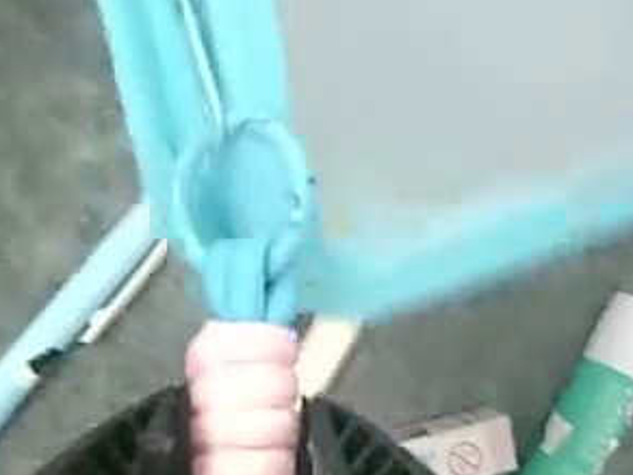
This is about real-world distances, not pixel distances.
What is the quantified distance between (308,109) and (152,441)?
0.514 ft

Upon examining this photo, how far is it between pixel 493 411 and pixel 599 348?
1.43 inches

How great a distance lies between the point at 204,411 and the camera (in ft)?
0.425

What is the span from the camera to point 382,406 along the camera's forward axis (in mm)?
284

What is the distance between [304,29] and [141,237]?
0.229 feet

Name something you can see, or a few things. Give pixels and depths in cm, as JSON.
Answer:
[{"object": "small eraser", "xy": [451, 452], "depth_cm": 28.3}, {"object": "glue stick", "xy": [582, 432], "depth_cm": 28.6}]

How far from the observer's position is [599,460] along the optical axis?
0.942 feet

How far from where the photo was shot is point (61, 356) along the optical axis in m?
0.260

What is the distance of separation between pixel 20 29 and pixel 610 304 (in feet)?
0.611

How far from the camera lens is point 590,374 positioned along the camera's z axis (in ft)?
0.954

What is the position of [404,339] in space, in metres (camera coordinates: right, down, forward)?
(0.026, 0.030, 0.286)

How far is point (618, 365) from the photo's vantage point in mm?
289

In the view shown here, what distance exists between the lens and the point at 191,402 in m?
0.132

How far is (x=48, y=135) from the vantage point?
259 millimetres

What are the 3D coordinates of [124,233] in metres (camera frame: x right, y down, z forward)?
(-0.051, -0.001, 0.259)
